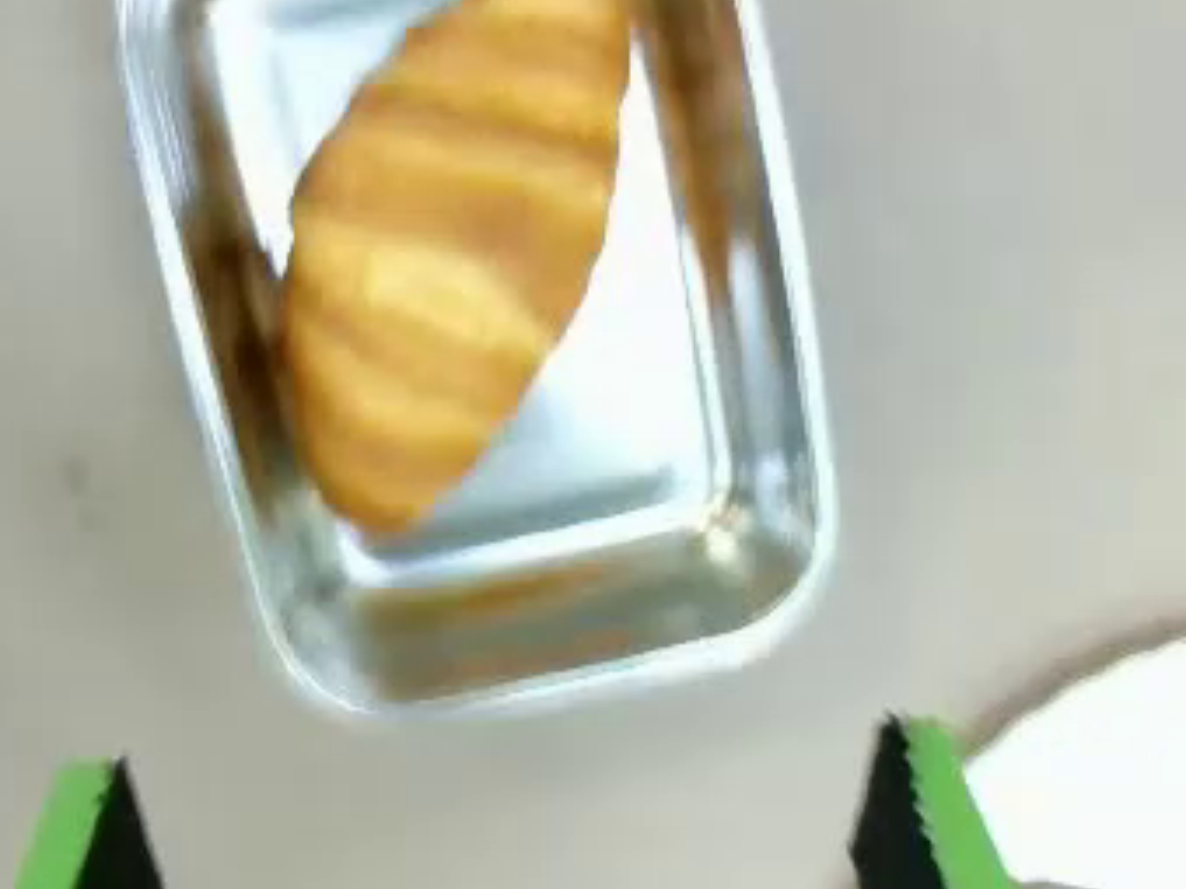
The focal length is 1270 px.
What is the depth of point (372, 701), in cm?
27.9
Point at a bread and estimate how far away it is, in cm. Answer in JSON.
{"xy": [449, 211], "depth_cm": 26.0}
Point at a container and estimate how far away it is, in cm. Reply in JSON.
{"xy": [641, 526], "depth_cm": 32.1}
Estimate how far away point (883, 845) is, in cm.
12.2
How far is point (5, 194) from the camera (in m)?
0.30
